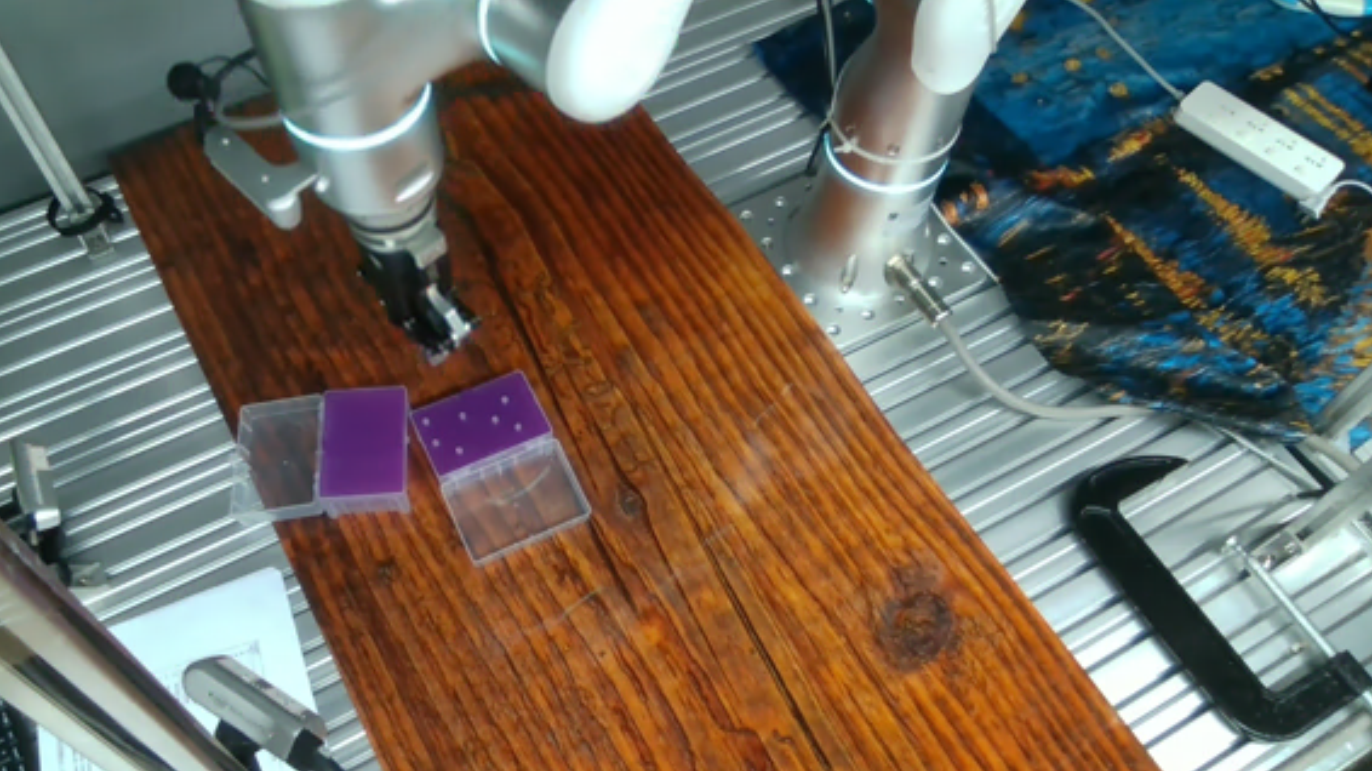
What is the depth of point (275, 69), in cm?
67.2
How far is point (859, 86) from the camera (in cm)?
103.8
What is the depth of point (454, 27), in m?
0.679
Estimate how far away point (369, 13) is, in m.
0.641
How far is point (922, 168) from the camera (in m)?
1.089
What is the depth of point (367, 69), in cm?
67.0
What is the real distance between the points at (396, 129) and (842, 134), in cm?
52.3
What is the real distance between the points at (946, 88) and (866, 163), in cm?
11.3
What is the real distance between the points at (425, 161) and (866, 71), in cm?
46.3
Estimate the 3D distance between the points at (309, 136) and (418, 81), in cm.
7.9
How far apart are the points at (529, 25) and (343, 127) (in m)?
0.139
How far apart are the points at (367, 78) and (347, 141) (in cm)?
6.3
